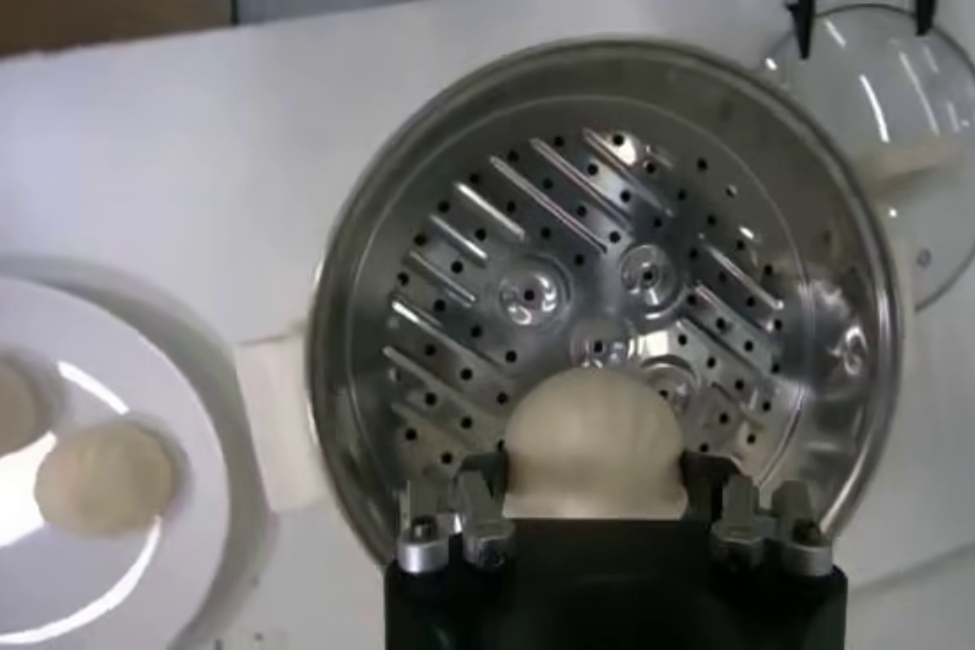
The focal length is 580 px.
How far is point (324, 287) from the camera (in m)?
0.25
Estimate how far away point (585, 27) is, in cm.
47.1
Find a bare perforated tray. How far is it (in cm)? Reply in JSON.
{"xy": [529, 230], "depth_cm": 32.3}
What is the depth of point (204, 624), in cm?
44.5
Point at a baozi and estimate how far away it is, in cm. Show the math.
Pixel: (592, 442)
Edges: (504, 443), (682, 443)
Apparent span = 682 - 504 = 178 px
Actual span ≈ 7.1 cm
Distance from the camera = focal length · actual span / apparent span = 580 · 7.1 / 178 = 23.1 cm
